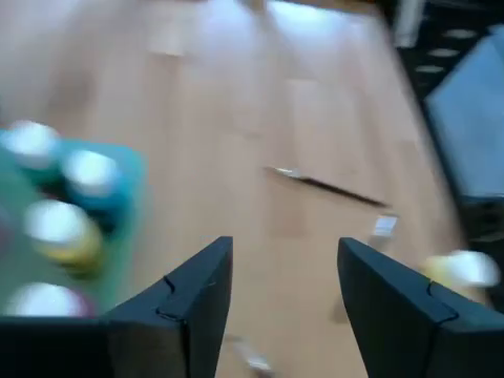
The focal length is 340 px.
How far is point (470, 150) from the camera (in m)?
1.716
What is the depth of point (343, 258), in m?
0.098
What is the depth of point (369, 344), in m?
0.083
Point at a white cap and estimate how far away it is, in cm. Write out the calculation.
Pixel: (89, 168)
Edge pixels: (83, 194), (96, 152)
Span in pixels = sqrt((96 - 83)^2 + (194 - 152)^2) = 44 px
Actual span ≈ 3.0 cm
Distance from the camera = focal length * actual span / span in pixels = 340 * 3.0 / 44 = 23.2 cm
